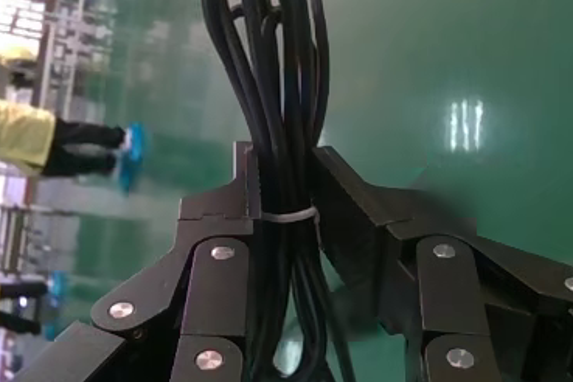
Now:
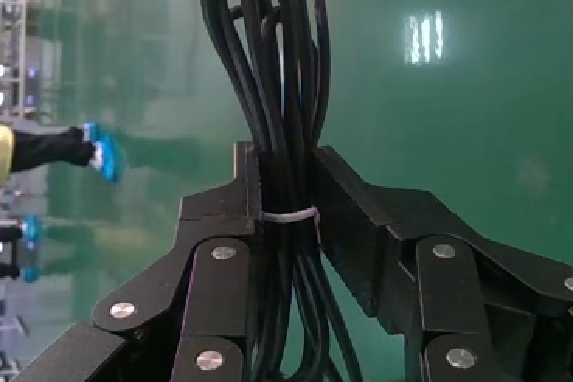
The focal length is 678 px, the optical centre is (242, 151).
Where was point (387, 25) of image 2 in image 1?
[429, 110]
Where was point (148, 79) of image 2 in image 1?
[187, 147]
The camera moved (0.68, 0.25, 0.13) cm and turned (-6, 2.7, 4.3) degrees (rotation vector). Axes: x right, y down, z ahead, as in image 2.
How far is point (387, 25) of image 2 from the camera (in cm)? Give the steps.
Same point in image 1: (429, 110)
Lens distortion: small
Corrected for the turn = (429, 110) rotated by (6, -2.7, -4.3) degrees = (391, 26)
Disparity in x = 391 - 387 = 4 px, too small to triangulate
Estimated depth ≈ 80.8 cm
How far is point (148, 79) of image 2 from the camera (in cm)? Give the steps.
Same point in image 1: (187, 147)
Lens distortion: small
Corrected for the turn = (187, 147) rotated by (6, -2.7, -4.3) degrees = (151, 81)
Disparity in x = 151 - 148 = 3 px, too small to triangulate
Estimated depth ≈ 162.7 cm
